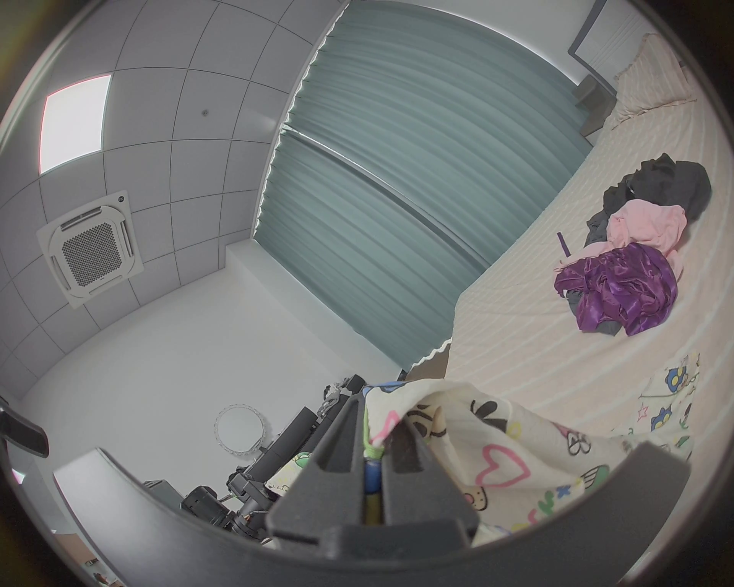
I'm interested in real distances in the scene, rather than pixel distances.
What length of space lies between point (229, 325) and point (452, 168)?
2.757 m

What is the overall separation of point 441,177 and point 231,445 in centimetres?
291.0

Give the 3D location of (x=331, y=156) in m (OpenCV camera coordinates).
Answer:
(-0.336, -1.293, 1.624)

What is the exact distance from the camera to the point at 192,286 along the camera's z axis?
6.816 feet

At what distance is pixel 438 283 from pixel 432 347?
76.9 centimetres

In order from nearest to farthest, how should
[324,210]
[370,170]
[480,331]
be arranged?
[480,331] < [370,170] < [324,210]

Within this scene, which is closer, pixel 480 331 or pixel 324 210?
pixel 480 331

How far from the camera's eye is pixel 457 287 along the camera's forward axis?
168.4cm

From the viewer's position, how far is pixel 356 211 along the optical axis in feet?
5.861

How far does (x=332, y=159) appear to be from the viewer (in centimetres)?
163.3

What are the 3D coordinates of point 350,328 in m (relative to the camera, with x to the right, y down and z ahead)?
(-0.198, 0.423, 2.415)

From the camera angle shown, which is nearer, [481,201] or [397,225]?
[481,201]

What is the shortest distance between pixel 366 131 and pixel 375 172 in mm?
383

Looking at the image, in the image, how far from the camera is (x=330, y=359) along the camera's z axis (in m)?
2.174

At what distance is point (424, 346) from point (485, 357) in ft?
5.074

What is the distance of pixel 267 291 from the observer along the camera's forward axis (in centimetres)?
219.7

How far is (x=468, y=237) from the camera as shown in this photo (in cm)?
144.3

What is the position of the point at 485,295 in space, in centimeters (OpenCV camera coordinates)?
(64.9, 1.0, 98.0)

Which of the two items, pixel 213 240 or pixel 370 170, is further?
pixel 213 240

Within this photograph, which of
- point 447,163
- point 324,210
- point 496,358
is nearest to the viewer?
point 496,358

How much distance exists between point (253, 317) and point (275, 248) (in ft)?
3.116

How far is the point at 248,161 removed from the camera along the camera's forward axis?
5.571 ft

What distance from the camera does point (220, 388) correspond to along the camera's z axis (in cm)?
158.8
